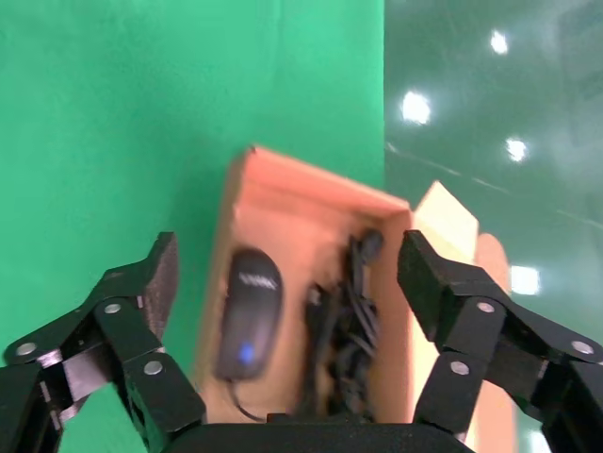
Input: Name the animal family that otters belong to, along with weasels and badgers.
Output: The mustelid family (Mustelidae)
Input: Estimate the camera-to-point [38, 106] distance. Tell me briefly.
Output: 11.4 in or so.
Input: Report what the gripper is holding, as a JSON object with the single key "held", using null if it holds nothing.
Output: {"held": null}
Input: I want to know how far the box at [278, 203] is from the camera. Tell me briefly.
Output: About 15.2 in from the camera.
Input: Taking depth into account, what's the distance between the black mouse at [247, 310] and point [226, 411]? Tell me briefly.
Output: roughly 3.2 in
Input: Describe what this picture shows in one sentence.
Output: A black robot gripper is open above a cardboard box holding a dark computer mouse and a bundle of black cable, with a bright green surface on the left and a shiny darker green one on the right.
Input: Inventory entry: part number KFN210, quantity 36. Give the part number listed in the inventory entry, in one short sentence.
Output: The part number is KFN210.
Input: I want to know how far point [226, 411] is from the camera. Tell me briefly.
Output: It's roughly 12.4 in from the lens.
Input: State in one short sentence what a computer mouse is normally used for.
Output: It is used to move a pointer and click on things on a computer screen.
